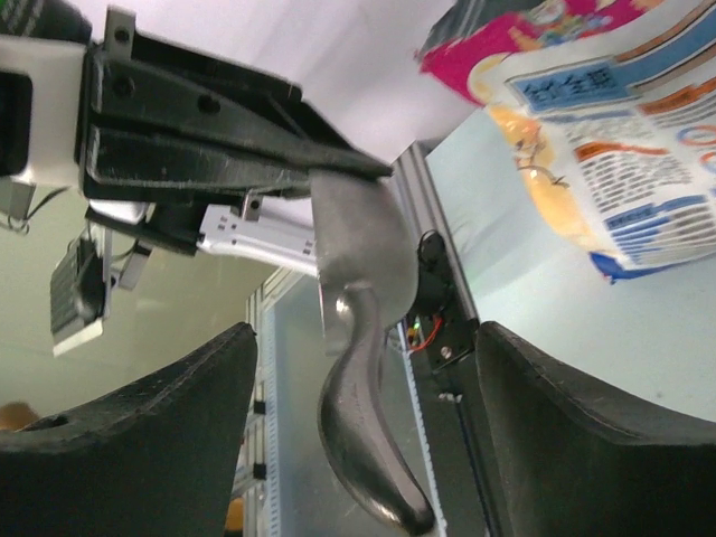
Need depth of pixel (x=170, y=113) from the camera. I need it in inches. About 7.8 inches.
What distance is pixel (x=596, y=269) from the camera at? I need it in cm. About 47.7 centimeters.
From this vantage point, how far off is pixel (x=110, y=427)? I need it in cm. About 7.0 centimeters.
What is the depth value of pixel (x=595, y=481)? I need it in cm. About 6.7 centimeters.
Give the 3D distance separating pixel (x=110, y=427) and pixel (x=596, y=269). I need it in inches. About 19.4 inches.
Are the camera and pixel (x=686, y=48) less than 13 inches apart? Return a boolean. True
